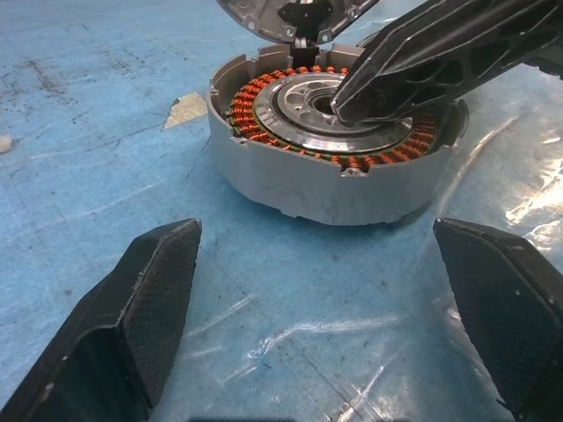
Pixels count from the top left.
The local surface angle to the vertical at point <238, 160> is 1°.
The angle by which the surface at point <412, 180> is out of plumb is 2°.
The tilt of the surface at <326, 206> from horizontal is 89°.
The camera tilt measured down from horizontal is 46°.
